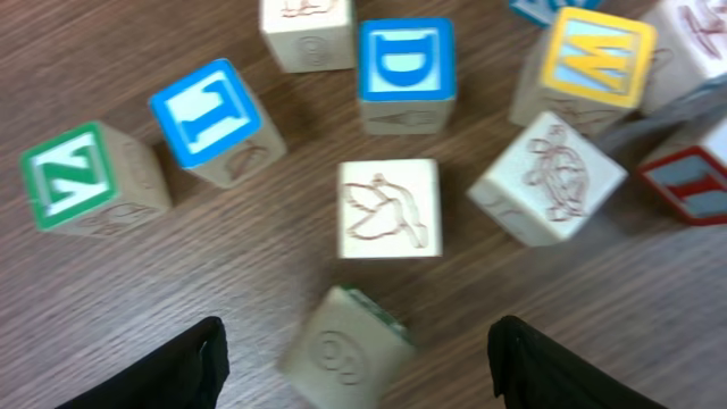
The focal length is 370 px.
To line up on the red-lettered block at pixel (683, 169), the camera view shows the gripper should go up.
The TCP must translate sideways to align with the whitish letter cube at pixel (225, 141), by forty-five millimetres to the left.
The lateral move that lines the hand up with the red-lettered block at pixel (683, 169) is one hundred three millimetres to the right.
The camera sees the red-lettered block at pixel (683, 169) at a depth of one hundred eighteen millimetres.
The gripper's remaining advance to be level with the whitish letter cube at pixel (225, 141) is forty-seven millimetres.
